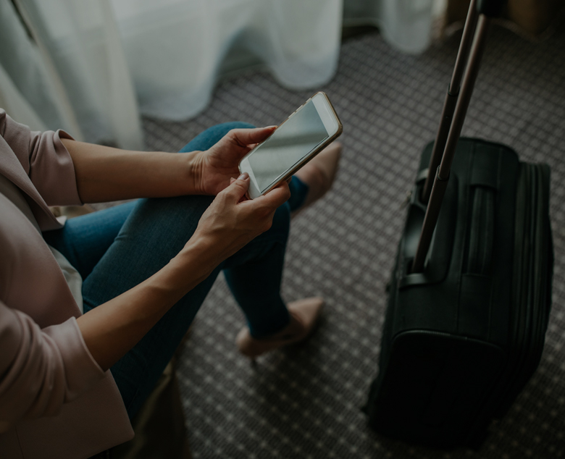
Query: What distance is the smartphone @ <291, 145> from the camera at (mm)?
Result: 836 mm
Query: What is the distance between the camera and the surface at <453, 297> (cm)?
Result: 85.7 cm
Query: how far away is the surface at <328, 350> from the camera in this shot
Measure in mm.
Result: 1166 mm
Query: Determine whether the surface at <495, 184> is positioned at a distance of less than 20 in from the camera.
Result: nope
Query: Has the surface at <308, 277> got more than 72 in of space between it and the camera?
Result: nope
